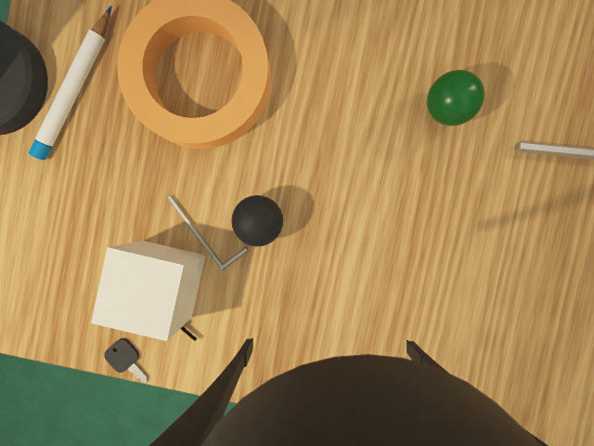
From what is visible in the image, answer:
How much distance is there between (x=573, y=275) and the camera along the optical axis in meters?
0.288

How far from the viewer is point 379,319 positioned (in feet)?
0.959

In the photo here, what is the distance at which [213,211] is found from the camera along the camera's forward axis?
0.957ft

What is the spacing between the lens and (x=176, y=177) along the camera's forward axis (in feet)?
0.955

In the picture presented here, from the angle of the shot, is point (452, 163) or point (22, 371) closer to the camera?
point (452, 163)

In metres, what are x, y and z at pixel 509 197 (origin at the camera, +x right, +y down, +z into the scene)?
(0.174, -0.021, 0.287)

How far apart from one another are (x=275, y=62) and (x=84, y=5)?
16.3 cm

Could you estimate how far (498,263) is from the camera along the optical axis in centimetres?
28.9

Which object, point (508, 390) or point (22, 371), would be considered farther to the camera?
point (22, 371)

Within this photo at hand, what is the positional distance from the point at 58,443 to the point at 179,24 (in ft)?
4.160

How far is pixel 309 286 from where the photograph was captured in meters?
0.292

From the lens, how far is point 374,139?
0.287m

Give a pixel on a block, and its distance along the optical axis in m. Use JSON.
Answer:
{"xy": [148, 289], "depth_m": 0.240}

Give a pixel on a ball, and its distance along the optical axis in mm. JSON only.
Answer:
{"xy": [257, 220], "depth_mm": 251}

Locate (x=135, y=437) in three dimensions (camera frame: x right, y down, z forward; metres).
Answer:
(-0.473, 0.629, 1.030)

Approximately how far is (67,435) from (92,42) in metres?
1.195

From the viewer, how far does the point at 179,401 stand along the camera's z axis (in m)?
1.024

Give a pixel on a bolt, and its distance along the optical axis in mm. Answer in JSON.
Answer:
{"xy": [188, 334], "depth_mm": 290}

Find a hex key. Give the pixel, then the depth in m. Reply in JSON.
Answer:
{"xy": [203, 241], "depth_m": 0.289}

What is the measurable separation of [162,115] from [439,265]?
24.9 centimetres
